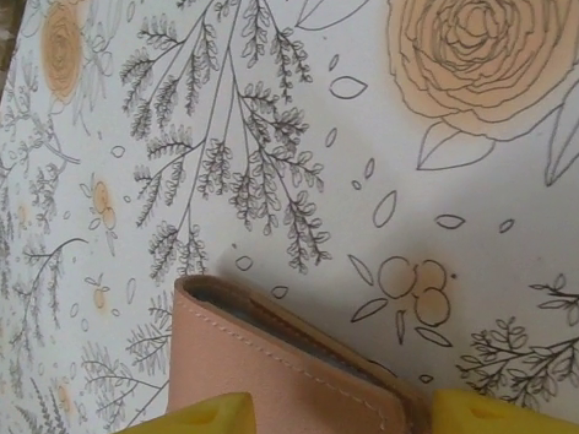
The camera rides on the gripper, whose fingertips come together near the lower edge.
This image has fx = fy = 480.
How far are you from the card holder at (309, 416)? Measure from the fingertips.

~0.3 in.

